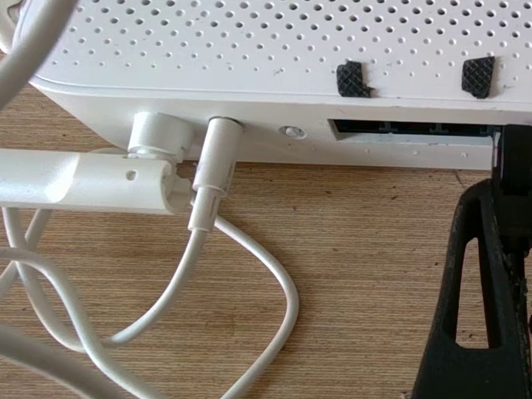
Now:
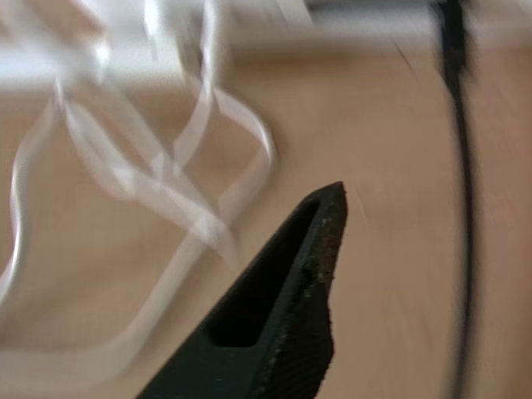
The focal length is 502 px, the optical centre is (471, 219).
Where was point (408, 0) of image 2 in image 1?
[464, 129]
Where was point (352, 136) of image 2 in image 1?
[378, 297]
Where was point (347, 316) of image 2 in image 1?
out of view
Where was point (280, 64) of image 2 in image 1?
[297, 190]
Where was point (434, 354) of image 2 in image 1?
out of view
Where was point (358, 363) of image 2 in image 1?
out of view
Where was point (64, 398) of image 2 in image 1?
out of view
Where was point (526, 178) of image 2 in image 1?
out of view
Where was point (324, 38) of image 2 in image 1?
[353, 162]
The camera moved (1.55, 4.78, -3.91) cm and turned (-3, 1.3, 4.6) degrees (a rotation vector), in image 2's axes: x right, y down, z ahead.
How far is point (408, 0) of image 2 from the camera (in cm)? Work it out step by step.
In image 1: (464, 129)
Lens distortion: small
Corrected for the turn = (464, 129) rotated by (3, -1.3, -4.6) degrees = (444, 103)
Parallax in y = 103 - 0 = 103 px
Pixels from centre = 103 - 219 = -116 px
Depth = (focal length * move down - pixels from centre * move ahead) / parallax = (502 * 4.78 - (-116) * (-3.91)) / 103 = (2399.56 - 453.56) / 103 = 1946 / 103 = 18.9 cm
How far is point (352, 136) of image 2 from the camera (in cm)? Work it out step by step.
In image 1: (378, 297)
Lens distortion: small
Corrected for the turn = (378, 297) rotated by (3, -1.3, -4.6) degrees = (372, 278)
Parallax in y = 278 - 136 = 142 px
Pixels from centre = 278 - 219 = 59 px
Depth = (focal length * move down - pixels from centre * move ahead) / parallax = (502 * 4.78 - 59 * (-3.91)) / 142 = (2399.56 - (-230.69)) / 142 = 2630.25 / 142 = 18.5 cm
